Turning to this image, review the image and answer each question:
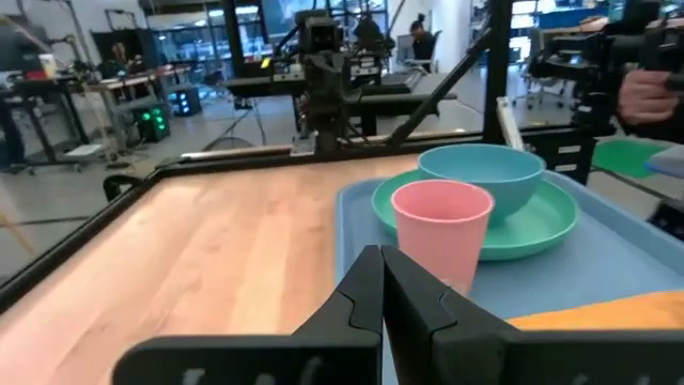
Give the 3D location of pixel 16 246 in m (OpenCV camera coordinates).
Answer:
(-2.519, 0.386, 2.628)

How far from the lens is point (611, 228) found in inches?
16.65

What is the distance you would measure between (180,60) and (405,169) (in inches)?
198.20

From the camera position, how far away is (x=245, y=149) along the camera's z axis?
877 mm

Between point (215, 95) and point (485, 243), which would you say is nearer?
point (485, 243)

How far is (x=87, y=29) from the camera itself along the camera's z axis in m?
4.21

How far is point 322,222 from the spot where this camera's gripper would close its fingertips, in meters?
0.42

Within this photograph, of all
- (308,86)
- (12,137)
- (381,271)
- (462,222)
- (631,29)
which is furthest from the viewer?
(12,137)

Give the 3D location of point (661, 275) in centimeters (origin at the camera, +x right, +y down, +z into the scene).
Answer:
(32.0, 8.0, 34.7)

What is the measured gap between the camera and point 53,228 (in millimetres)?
2774

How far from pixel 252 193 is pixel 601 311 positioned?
1.797 feet

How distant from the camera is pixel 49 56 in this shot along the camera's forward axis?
4.04 meters

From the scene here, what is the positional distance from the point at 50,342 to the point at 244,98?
1097 mm

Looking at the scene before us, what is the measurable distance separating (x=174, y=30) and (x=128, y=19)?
542 millimetres

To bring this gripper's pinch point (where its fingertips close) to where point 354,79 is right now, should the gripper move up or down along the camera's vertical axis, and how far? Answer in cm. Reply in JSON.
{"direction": "up", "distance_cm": 22.1}

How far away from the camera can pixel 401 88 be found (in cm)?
118.6

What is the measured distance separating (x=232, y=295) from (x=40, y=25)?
17.643 ft

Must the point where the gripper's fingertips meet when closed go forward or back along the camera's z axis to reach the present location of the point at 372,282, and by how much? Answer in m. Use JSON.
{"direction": "back", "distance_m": 0.031}

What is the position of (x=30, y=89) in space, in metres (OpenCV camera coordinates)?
(-3.694, -1.255, 4.024)

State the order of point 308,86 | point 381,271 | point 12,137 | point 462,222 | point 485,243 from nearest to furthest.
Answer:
1. point 381,271
2. point 462,222
3. point 485,243
4. point 308,86
5. point 12,137

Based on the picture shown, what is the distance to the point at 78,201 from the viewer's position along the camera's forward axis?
3.25 meters

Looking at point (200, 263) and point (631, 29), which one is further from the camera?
point (631, 29)

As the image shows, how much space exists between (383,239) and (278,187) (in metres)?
0.28

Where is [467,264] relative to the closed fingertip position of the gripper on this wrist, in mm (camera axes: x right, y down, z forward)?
(96, 40, 189)

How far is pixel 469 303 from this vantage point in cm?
6.8

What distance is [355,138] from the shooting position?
2.789 feet
